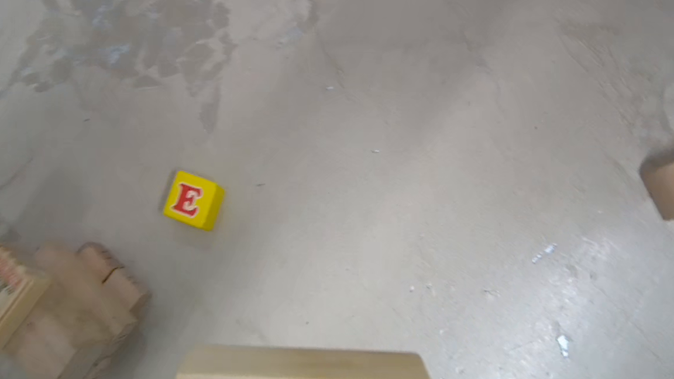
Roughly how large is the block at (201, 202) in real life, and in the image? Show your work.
Actual size ≈ 3.4 cm
Opposite edges: (169, 192), (219, 209)
Size in the image = √((219 - 169)² + (209 - 192)²) = 53 px
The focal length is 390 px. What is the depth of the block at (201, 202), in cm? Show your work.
Distance = focal length · actual size / size in the image = 390 · 3.4 / 53 = 25.0 cm
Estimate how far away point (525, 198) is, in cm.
24.6
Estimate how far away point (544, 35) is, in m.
0.262
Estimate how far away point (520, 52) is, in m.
0.263
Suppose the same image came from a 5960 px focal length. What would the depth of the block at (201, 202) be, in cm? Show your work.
Distance = focal length · actual size / size in the image = 5960 · 3.4 / 53 = 382.3 cm
